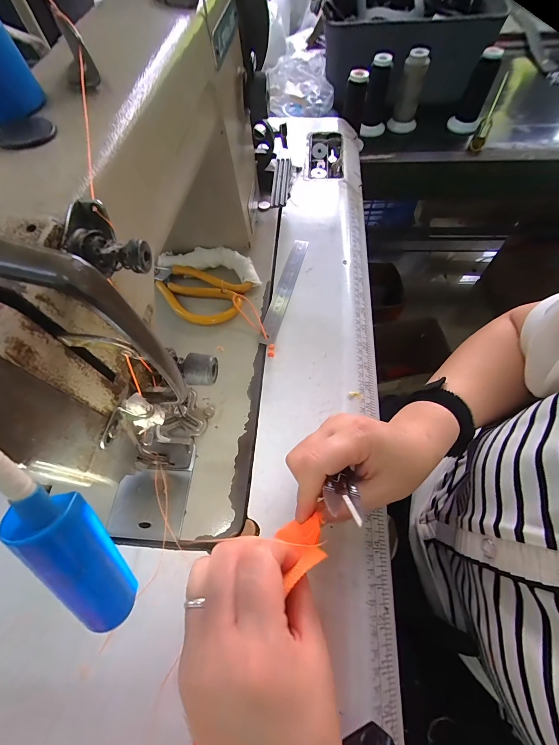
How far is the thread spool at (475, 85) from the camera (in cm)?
61.3
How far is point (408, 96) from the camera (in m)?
0.601
